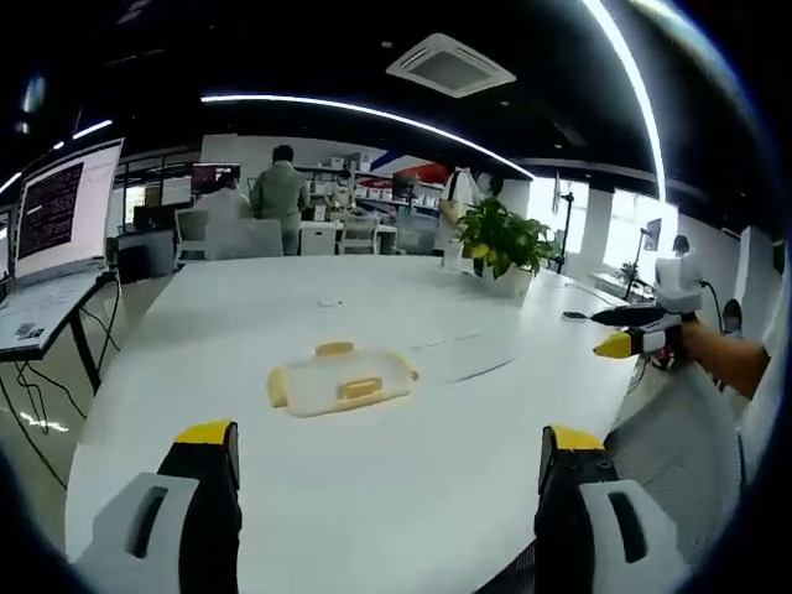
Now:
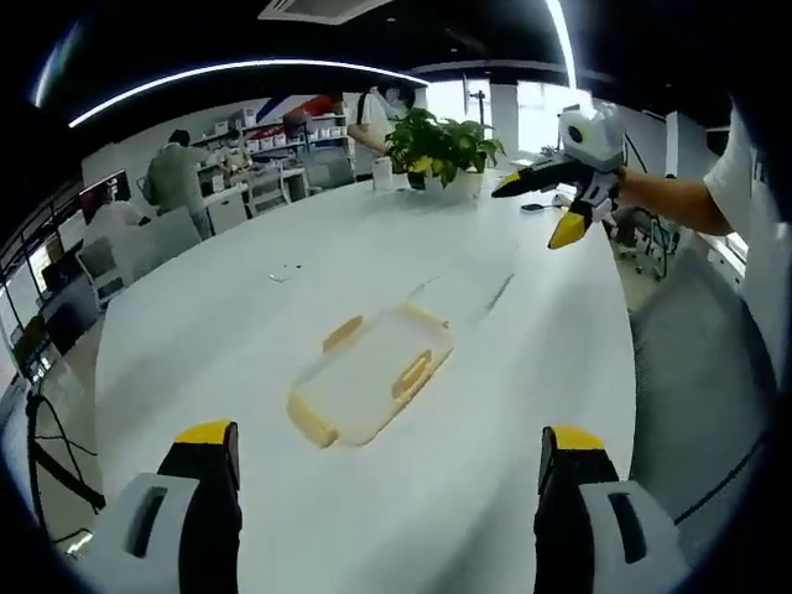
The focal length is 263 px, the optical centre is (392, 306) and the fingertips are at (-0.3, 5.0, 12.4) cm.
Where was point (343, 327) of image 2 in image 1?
[334, 344]
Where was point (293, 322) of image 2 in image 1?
[312, 333]
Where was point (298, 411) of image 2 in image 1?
[273, 379]
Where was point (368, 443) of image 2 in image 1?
[305, 418]
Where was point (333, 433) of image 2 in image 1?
[283, 400]
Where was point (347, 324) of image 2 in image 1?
[338, 344]
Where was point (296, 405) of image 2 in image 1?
[274, 375]
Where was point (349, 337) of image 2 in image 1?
[340, 354]
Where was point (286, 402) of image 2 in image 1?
[269, 372]
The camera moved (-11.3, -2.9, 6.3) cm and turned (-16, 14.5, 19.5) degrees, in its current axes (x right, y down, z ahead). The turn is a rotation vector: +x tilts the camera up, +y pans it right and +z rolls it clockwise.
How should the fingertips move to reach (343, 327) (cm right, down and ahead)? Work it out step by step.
Match in image 1: (334, 344)
Lens distortion: small
With the camera's turn undone = (334, 344) rotated by (16, -14.5, -19.5) degrees = (266, 302)
Parallax in x = 266 - 343 = -77 px
Pixels from centre = 266 - 392 = -126 px
Depth = (focal length · move right - pixels from centre · move ahead) / parallax = (263 · (-11.3) - (-126) · 6.3) / (-77) = (-2971.9 - (-793.8)) / (-77) = -2178.1 / (-77) = 28.3 cm
Right of the camera = (x - centre x) · depth / focal length = (343 - 392) · 28.3 / 263 = -5.3 cm
Down from the camera = (y - centre y) · depth / focal length = (327 - 306) · 28.3 / 263 = 2.3 cm
Offset = (right, down, depth) - fingertips = (-5.3, 2.3, 28.3) - (-0.3, 5.0, 12.4) = (-5.0, -2.7, 15.9) cm
Is that point where the fingertips would close? no
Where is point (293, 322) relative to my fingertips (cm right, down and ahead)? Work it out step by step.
Match in image 1: (312, 333)
Lens distortion: small
With the camera's turn undone = (312, 333) rotated by (16, -14.5, -19.5) degrees = (236, 299)
Parallax in x = 236 - 293 = -57 px
Pixels from centre = 236 - 392 = -156 px
Depth = (focal length · move right - pixels from centre · move ahead) / parallax = (263 · (-11.3) - (-156) · 6.3) / (-57) = (-2971.9 - (-982.8)) / (-57) = -1989.1 / (-57) = 34.9 cm
Right of the camera ≈ -13.8 cm
Down from the camera ≈ 2.2 cm
Offset = (right, down, depth) - fingertips = (-13.8, 2.2, 34.9) - (-0.3, 5.0, 12.4) = (-13.5, -2.8, 22.5) cm
Is that point where the fingertips would close? no
